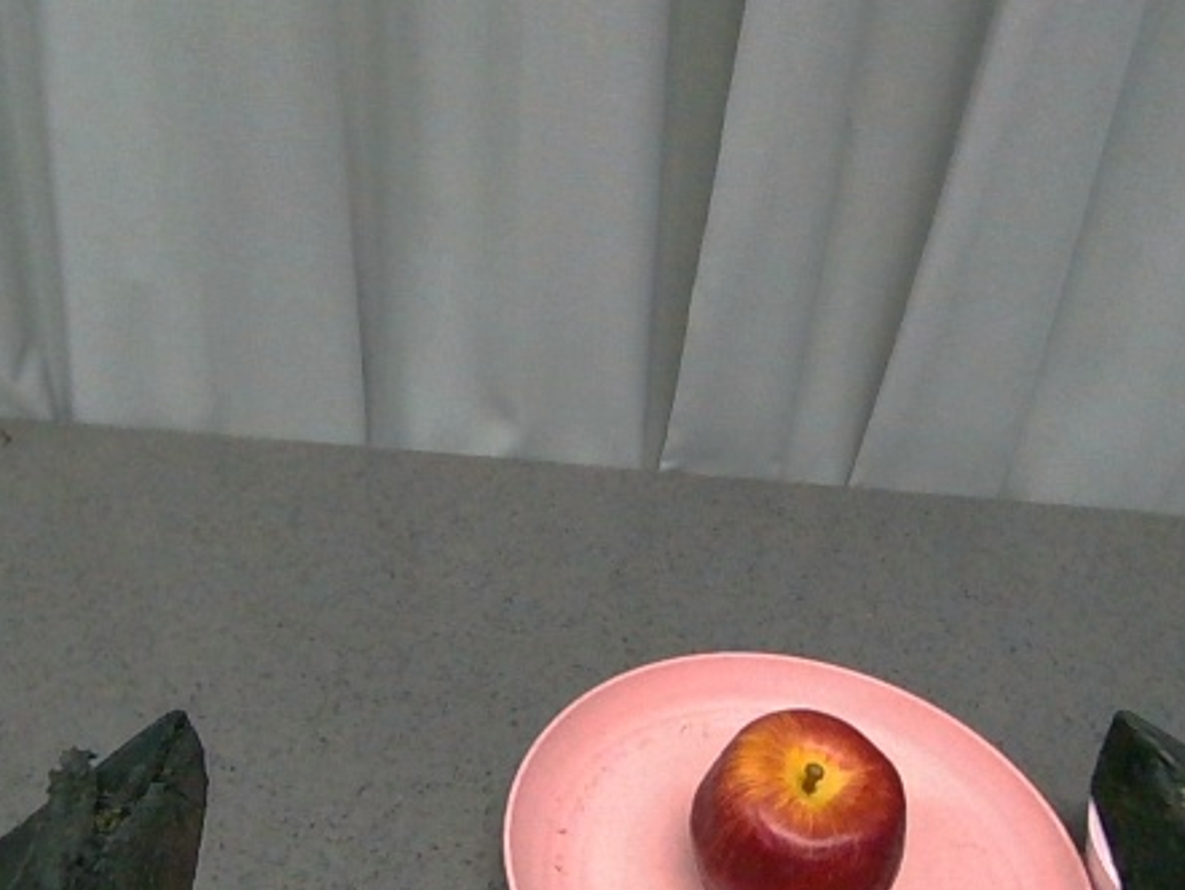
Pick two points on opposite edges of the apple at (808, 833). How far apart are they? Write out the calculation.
True size ≈ 7.4 cm
Endpoints: (710, 768), (889, 887)
Size in the image = √((889 - 710)² + (887 - 768)²) = 215 px
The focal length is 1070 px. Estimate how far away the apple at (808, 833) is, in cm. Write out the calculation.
Depth = focal length · true size / size in the image = 1070 · 7.4 / 215 = 36.8 cm
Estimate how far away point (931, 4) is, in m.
0.561
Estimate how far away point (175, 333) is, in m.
0.711
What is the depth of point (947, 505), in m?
0.708
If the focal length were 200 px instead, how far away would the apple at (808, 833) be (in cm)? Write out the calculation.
Depth = focal length · true size / size in the image = 200 · 7.4 / 215 = 6.9 cm
